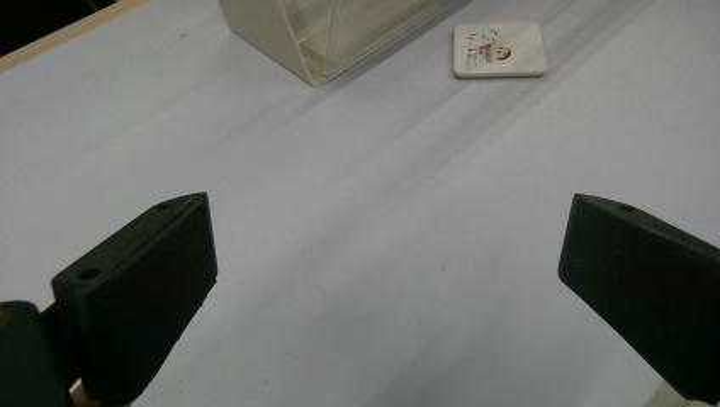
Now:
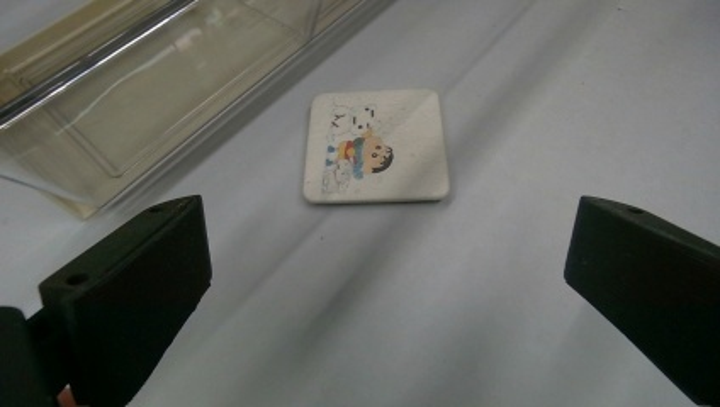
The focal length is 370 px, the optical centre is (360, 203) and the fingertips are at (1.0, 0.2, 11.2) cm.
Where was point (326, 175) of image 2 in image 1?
[468, 61]
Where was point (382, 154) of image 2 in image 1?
[504, 51]
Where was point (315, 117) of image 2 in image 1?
[457, 35]
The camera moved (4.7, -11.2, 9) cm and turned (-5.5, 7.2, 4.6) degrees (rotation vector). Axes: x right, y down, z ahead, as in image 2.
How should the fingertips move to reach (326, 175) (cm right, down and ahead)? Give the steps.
In image 1: (468, 61)
Lens distortion: small
Corrected for the turn = (468, 61) rotated by (5.5, -7.2, -4.6) degrees = (409, 16)
Disparity in y = 16 - 175 = -159 px
Pixels from centre = 16 - 203 = -187 px
Depth = (focal length × move down - pixels from centre × move ahead) / disparity = (370 × (-11.2) - (-187) × 9) / (-159) = (-4144 - (-1683)) / (-159) = -2461 / (-159) = 15.5 cm
Right of the camera = (x - centre x) × depth / focal length = (326 - 360) × 15.5 / 370 = -1.4 cm
Down from the camera = (y - centre y) × depth / focal length = (175 - 203) × 15.5 / 370 = -1.2 cm
Offset = (right, down, depth) - fingertips = (-1.4, -1.2, 15.5) - (1.0, 0.2, 11.2) = (-2.4, -1.4, 4.3) cm
Is that point where the fingertips would close? no
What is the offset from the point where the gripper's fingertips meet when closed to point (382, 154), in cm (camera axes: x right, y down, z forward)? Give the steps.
In image 1: (504, 51)
Lens distortion: small
Corrected for the turn = (504, 51) rotated by (5.5, -7.2, -4.6) degrees = (444, 5)
Disparity in y = 5 - 154 = -149 px
Pixels from centre = 5 - 203 = -198 px
Depth = (focal length × move down - pixels from centre × move ahead) / disparity = (370 × (-11.2) - (-198) × 9) / (-149) = (-4144 - (-1782)) / (-149) = -2362 / (-149) = 15.9 cm
Right of the camera = (x - centre x) × depth / focal length = (382 - 360) × 15.9 / 370 = 0.9 cm
Down from the camera = (y - centre y) × depth / focal length = (154 - 203) × 15.9 / 370 = -2.1 cm
Offset = (right, down, depth) - fingertips = (0.9, -2.1, 15.9) - (1.0, 0.2, 11.2) = (-0.1, -2.3, 4.7) cm
Is that point where the fingertips would close? no
